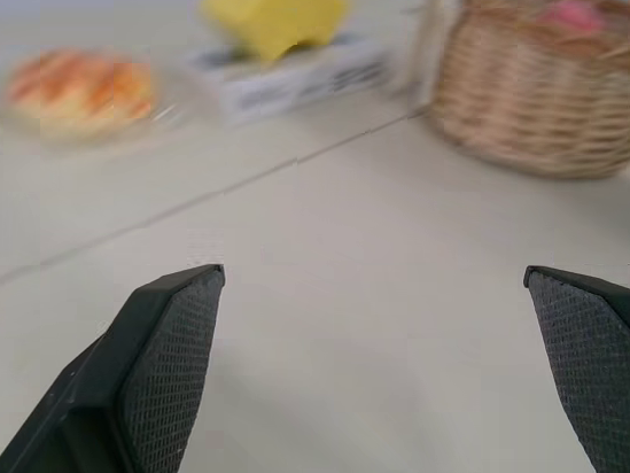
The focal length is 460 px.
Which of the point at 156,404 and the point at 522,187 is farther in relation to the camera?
the point at 522,187

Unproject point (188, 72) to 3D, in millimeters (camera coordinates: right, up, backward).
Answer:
(-106, 138, -389)

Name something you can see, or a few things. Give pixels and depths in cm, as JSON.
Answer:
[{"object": "basket", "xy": [552, 98], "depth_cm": 30.6}]

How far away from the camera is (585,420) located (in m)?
0.077

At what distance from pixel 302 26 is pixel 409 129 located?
12.4 centimetres

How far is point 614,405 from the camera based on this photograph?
0.226 feet

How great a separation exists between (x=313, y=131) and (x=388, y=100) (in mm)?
99

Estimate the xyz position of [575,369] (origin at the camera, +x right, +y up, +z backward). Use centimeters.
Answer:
(4.8, -2.5, -8.1)

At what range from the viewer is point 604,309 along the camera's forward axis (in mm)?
72

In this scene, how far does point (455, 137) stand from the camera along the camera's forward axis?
0.362m

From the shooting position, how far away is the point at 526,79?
1.014 feet

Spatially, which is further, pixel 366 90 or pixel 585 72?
pixel 366 90

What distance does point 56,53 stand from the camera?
34.4 cm

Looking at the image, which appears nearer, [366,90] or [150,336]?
[150,336]

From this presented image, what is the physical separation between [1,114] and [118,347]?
1.146 ft

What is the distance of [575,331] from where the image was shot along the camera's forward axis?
0.267ft

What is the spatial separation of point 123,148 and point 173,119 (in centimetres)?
5.2

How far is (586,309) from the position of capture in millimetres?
77
